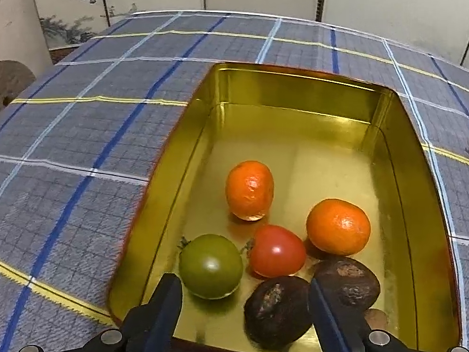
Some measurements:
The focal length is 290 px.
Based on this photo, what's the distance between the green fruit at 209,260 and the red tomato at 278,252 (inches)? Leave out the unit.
1.5
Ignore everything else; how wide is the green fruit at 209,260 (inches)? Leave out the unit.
1.4
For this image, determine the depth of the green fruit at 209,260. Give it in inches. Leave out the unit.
5.9
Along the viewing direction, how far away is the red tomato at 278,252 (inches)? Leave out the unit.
6.3
